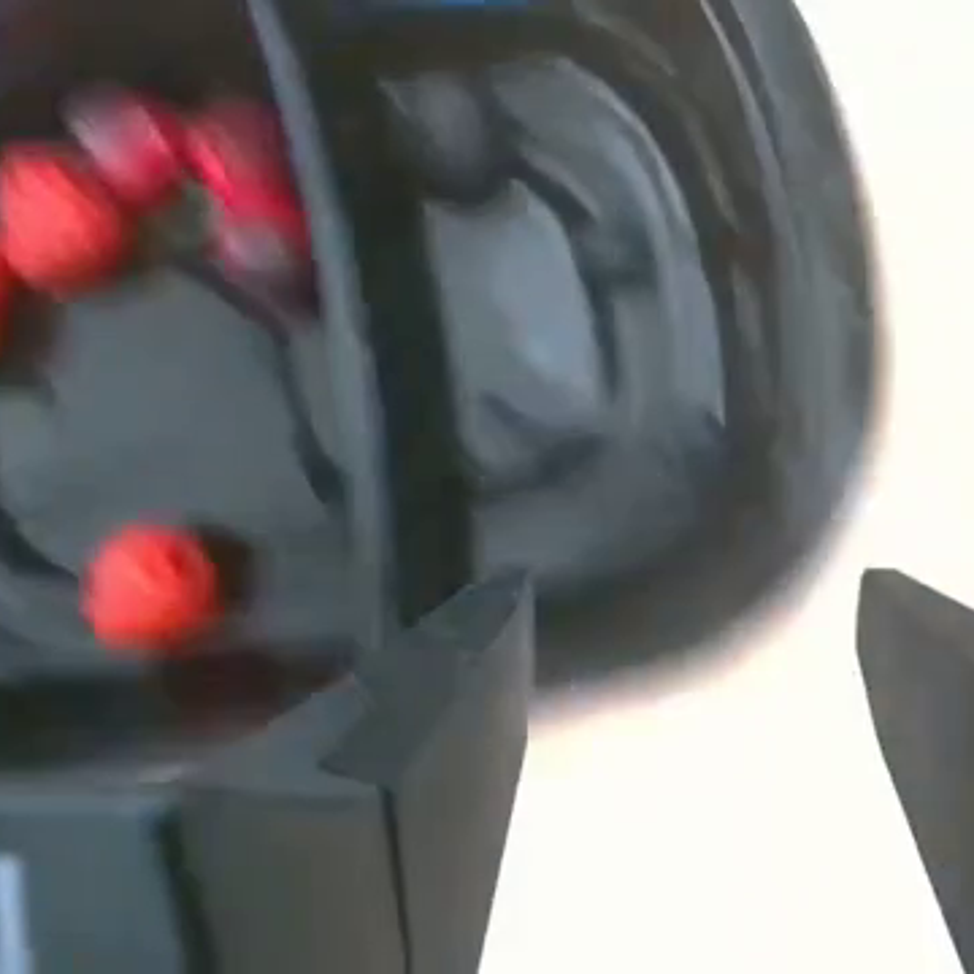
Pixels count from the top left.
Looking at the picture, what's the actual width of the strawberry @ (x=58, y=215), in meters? About 0.025 m, judging by the image.
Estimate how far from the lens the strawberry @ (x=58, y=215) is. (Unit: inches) 7.2 in, roughly.
